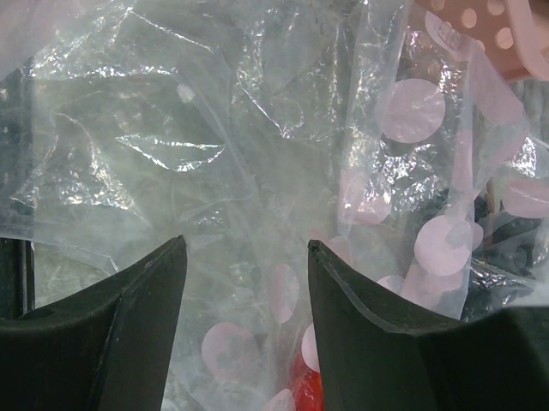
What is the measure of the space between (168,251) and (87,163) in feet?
0.277

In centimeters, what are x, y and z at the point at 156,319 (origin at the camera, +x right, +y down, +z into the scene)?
(-3.4, 3.3, 10.6)

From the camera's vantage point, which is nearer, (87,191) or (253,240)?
(87,191)

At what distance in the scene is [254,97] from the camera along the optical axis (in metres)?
0.203

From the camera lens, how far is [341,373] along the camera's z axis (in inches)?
3.43

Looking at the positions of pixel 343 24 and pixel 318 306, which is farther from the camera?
pixel 343 24

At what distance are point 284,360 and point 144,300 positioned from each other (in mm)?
145

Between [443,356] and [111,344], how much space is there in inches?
2.44

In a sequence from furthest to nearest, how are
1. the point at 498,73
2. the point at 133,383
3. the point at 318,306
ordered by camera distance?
1. the point at 498,73
2. the point at 318,306
3. the point at 133,383

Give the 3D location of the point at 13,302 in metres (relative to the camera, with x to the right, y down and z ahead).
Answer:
(-0.126, 0.047, 0.173)

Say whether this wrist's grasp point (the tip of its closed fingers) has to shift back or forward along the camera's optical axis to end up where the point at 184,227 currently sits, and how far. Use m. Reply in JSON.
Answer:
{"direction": "forward", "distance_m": 0.047}

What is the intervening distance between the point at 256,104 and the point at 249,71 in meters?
0.018

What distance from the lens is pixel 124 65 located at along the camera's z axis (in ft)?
0.597

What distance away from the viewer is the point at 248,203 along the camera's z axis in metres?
0.206

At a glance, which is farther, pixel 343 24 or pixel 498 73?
pixel 343 24

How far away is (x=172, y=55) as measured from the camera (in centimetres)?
18.9

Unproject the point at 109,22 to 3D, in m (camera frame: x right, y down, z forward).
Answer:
(-0.082, -0.090, 0.179)

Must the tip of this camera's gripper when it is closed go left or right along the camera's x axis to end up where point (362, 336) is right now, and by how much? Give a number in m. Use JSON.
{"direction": "right", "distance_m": 0.029}

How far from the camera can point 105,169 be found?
0.182m

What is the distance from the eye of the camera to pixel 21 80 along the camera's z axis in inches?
6.63

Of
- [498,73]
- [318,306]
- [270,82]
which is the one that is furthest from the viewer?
[270,82]

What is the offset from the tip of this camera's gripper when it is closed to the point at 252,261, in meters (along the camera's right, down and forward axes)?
(0.000, 0.013, 0.060)

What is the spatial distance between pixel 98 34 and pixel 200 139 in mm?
70

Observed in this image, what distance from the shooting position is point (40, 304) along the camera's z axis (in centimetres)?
17.7

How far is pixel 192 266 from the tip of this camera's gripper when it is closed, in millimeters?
61

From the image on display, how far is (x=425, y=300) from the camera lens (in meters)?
0.164
